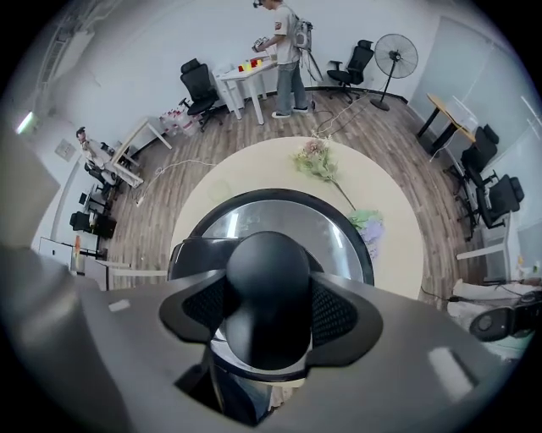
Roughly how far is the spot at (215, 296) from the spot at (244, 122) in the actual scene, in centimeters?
Straight line: 244.7 centimeters.
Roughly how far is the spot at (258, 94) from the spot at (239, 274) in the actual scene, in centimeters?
Straight line: 310.6 centimeters.
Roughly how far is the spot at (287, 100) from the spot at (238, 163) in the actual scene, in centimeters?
Straight line: 170.0 centimeters.
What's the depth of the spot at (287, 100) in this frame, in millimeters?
Roughly 1473 millimeters from the viewpoint.
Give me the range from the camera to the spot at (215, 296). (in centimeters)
It's about 8.5 centimeters away.
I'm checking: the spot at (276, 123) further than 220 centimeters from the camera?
No
